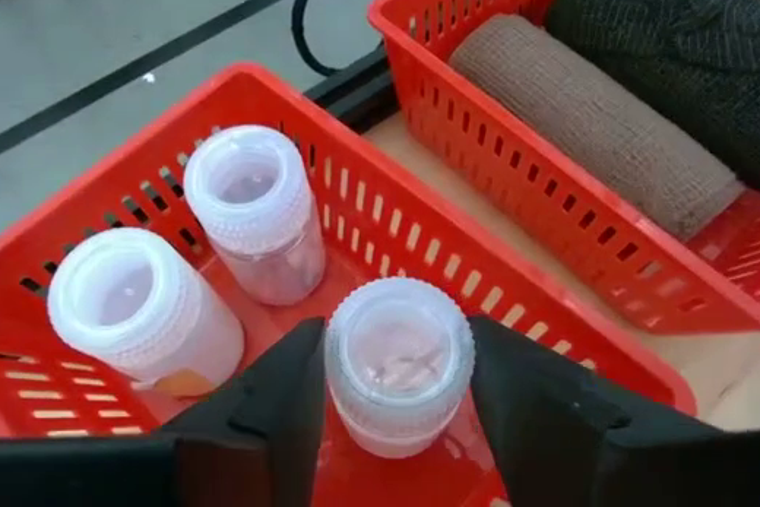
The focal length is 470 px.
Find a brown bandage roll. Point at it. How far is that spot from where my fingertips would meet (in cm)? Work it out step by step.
Where the fingertips would meet: at (397, 331), depth ≈ 11.0 cm
Brown bandage roll: at (583, 120), depth ≈ 16.2 cm
Ahead = object depth − fingertip depth = 16.2 − 11.0 = 5.2 cm
Right of the fingertips ≈ 6.9 cm
Down from the fingertips ≈ -6.3 cm
Straight-line distance = √(ahead² + right² + down²) = √(5.2² + 6.9² + (-6.3)²) = 10.7 cm
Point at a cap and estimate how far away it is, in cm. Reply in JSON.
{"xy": [338, 383], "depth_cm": 9.6}
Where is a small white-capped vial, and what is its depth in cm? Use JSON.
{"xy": [396, 364], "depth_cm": 9.6}
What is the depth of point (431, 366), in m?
0.10
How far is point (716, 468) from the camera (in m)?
0.04
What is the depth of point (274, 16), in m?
1.39
